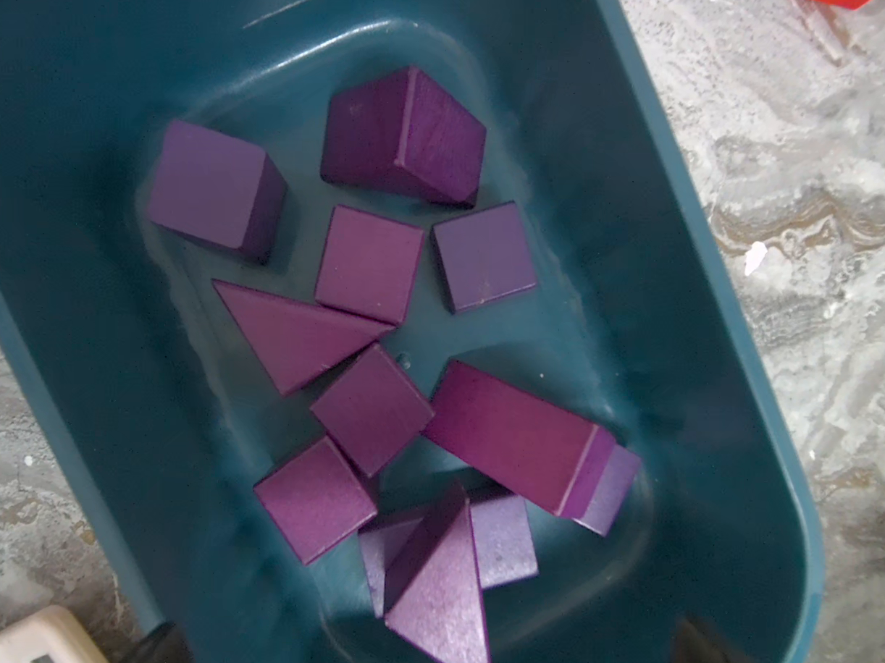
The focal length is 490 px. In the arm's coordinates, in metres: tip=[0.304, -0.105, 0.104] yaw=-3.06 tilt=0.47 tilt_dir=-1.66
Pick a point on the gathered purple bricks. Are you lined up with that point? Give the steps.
Gathered purple bricks: at (368, 263)
Where the gripper would land: (417, 540)
Gap right in the image ~ -0.015 m
Gap up in the image ~ 0.079 m
Image right, in the arm's axes = (cos(yaw), sin(yaw)) = (cos(-3.06), sin(-3.06)) = (-0.997, -0.082)
Image up, in the arm's axes = (-sin(yaw), cos(yaw)) = (0.082, -0.997)
Move = gap right * image right + gap up * image up = -0.015 * (-0.997, -0.082) + 0.079 * (0.082, -0.997) = (0.021, -0.078) m
New position = tip + move = (0.304, -0.105) + (0.021, -0.078) = (0.325, -0.183) m
Distance to move = sqrt(0.021**2 + (-0.078)**2) = 0.081 m
Lined up (within 0.02 m)? 0.081 >= 0.02, so no
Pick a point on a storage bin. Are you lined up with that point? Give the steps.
Storage bin: at (48, 146)
Where the gripper would land: (417, 540)
Gap right in the image ~ -0.102 m
Gap up in the image ~ 0.109 m
Image right, in the arm's axes = (cos(yaw), sin(yaw)) = (cos(-3.06), sin(-3.06)) = (-0.997, -0.082)
Image up, in the arm's axes = (-sin(yaw), cos(yaw)) = (0.082, -0.997)
Move = gap right * image right + gap up * image up = -0.102 * (-0.997, -0.082) + 0.109 * (0.082, -0.997) = (0.111, -0.100) m
New position = tip + move = (0.304, -0.105) + (0.111, -0.100) = (0.415, -0.205) m
Distance to move = sqrt(0.111**2 + (-0.100)**2) = 0.149 m
Lined up (within 0.02 m)? 0.149 >= 0.02, so no
